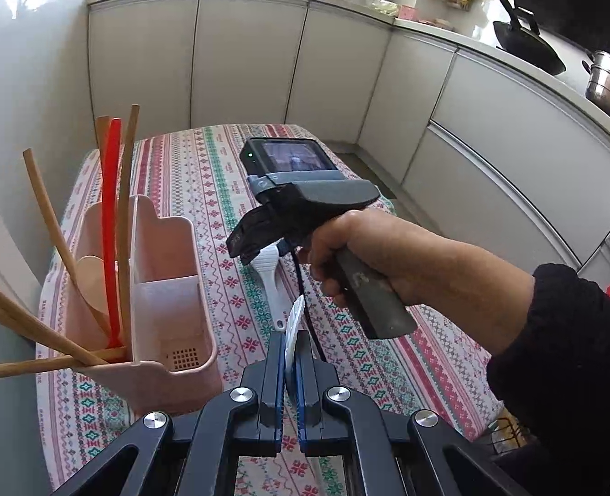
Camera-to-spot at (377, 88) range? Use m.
1.119 m
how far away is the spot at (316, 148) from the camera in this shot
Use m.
0.285 m
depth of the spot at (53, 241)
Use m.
0.124 m
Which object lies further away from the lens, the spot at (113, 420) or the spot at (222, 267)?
the spot at (222, 267)
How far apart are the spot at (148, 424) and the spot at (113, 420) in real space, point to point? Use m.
0.234 m
